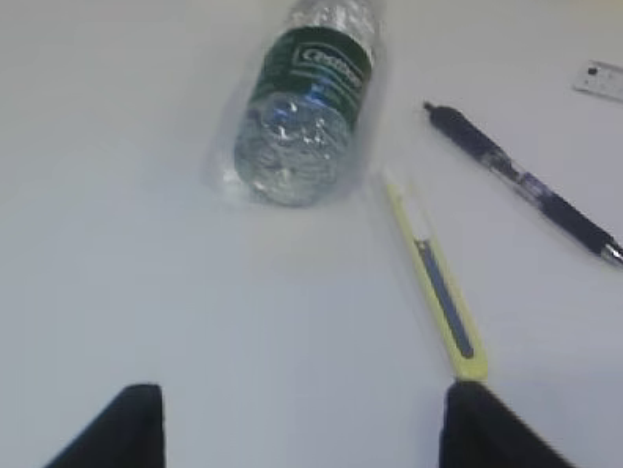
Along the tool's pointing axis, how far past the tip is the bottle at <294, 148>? The bottle at <294, 148>: 273 millimeters.
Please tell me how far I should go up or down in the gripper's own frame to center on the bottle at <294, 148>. You'd move 26 millimeters down.
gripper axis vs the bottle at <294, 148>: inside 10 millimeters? no
